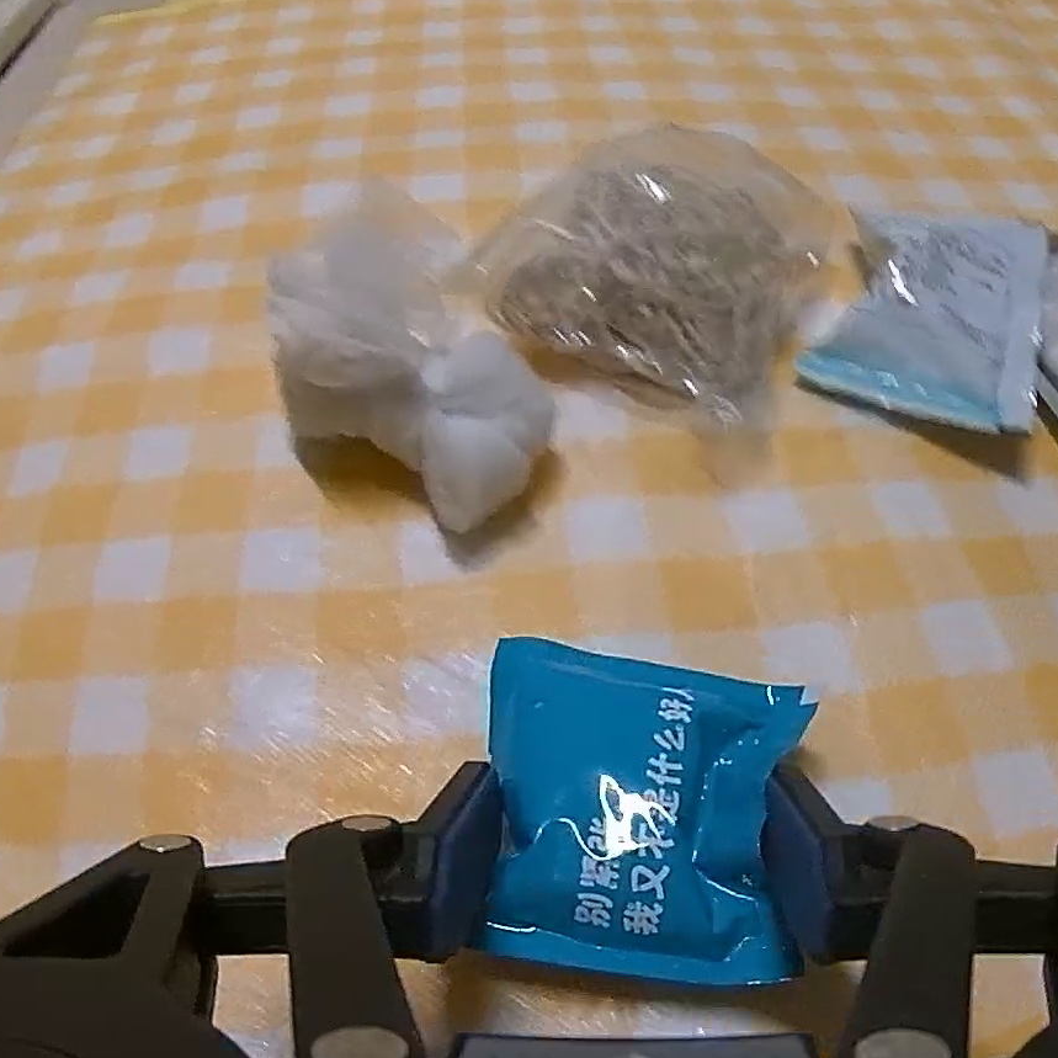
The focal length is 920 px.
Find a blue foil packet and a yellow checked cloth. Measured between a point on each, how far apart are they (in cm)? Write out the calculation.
Blue foil packet: pixel (633, 780), depth ≈ 14.9 cm
Yellow checked cloth: pixel (139, 533), depth ≈ 20.8 cm
Gap in the image plane ≈ 13.2 cm
Depth gap = 20.8 - 14.9 = 5.9 cm
Distance = sqrt(gap in the image plane^2 + depth gap^2) = sqrt(13.2^2 + 5.9^2) = 14.5 cm
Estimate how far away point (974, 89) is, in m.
0.383
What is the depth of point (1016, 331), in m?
0.251
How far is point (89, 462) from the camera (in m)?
0.220
